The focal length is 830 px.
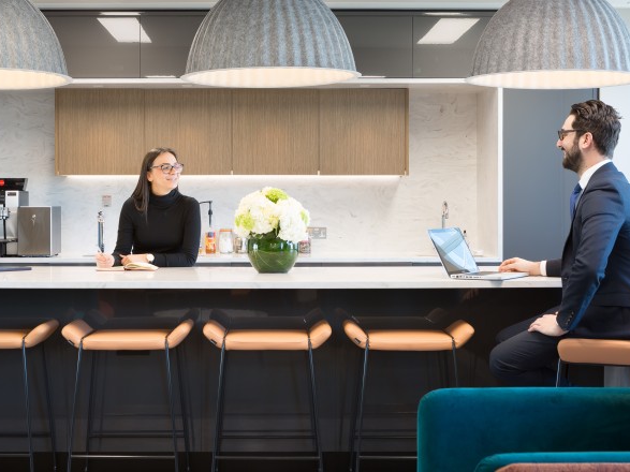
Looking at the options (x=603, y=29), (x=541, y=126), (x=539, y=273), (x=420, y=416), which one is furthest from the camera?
(x=541, y=126)

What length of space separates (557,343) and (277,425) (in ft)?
4.02

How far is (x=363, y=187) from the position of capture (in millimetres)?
6240

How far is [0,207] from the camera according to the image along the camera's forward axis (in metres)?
5.50

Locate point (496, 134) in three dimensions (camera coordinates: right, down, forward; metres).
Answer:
(1.24, -0.69, 5.70)

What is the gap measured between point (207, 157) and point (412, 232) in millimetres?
1641

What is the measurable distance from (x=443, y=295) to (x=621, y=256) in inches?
30.6

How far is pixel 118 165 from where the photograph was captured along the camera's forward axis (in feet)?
19.2

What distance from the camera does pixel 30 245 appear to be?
5.55 metres

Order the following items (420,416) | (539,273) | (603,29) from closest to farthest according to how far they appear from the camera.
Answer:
(420,416)
(603,29)
(539,273)

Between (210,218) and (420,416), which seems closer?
(420,416)

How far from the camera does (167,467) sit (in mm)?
3612

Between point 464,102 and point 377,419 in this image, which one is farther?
point 464,102

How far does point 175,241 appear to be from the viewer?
4211 mm

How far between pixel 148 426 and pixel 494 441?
1822mm

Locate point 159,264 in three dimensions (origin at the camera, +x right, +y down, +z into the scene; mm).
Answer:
(-764, 140, 4030)

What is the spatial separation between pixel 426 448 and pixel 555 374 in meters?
1.26

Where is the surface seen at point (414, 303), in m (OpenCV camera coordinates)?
(0.43, 0.29, 3.54)

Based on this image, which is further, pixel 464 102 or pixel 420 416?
pixel 464 102

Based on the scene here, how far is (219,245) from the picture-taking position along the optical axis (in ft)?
19.8

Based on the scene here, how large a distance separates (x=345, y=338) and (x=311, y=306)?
0.20 metres

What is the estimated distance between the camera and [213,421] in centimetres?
356

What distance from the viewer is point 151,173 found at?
4.18m
